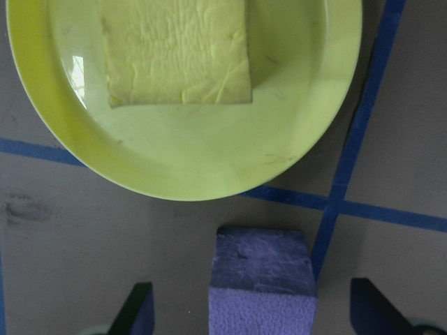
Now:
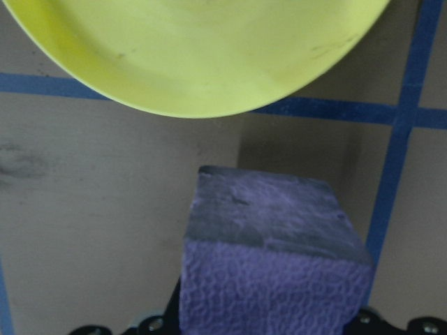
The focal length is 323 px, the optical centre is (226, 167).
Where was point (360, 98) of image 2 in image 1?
[301, 190]
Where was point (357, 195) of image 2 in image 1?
hidden
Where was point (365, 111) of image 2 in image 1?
[304, 199]
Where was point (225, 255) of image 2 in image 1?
moved
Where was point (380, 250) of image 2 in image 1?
hidden
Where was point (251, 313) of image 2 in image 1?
moved
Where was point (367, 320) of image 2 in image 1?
on the gripper
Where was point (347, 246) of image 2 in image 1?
on the gripper
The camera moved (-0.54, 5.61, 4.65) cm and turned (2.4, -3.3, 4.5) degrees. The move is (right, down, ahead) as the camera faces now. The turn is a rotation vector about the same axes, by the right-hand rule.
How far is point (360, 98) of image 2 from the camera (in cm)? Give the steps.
Same point in image 1: (301, 190)
Lens distortion: small
Without the rotation = (301, 190) rotated by (-2.4, 3.3, -4.5) degrees = (323, 197)
Parallax in y = 197 − 98 = 99 px
Pixels from centre = 197 − 167 = 30 px
Depth = (focal length × move down − pixels from centre × move ahead) / parallax = (323 × 5.61 − 30 × 4.65) / 99 = (1812.03 − 139.5) / 99 = 1672.53 / 99 = 16.9 cm
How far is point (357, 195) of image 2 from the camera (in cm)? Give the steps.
Same point in image 1: hidden, so can't triangulate
Depth ≈ 18.6 cm
